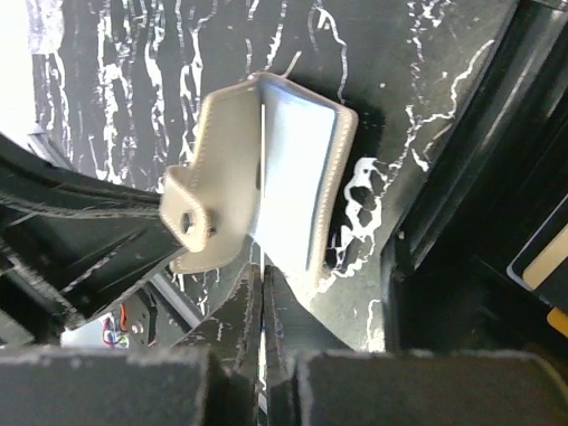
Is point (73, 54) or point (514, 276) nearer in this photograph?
point (514, 276)

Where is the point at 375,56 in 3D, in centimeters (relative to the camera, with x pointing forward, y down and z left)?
(20.4, -7.2, -4.2)

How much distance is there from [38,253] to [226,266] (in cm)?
15.8

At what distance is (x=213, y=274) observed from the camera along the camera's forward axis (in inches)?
13.86

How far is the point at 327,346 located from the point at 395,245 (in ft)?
0.30

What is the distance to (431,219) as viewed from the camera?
6.06 inches

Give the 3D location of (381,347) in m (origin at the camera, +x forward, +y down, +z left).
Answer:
(0.237, 0.073, -0.053)

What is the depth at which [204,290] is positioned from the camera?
0.37m

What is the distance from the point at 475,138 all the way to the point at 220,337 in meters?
0.10

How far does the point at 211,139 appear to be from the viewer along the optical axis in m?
0.20

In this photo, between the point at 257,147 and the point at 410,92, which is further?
the point at 257,147

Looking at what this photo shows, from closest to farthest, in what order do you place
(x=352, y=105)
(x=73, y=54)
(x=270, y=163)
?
(x=352, y=105), (x=270, y=163), (x=73, y=54)

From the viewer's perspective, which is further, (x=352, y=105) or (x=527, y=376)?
(x=352, y=105)

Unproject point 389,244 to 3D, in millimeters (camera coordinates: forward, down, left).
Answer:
(172, 12, -41)

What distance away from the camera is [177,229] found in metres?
0.19

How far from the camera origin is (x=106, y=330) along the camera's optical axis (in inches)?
21.52

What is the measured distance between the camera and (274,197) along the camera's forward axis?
0.25 meters

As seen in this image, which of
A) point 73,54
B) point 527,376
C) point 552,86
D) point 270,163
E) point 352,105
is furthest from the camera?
point 73,54

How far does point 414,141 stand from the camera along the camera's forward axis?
0.654 feet

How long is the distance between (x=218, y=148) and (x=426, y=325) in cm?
11.8

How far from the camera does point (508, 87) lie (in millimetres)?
129

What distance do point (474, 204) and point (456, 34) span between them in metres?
0.07

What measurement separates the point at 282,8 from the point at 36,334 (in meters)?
0.20
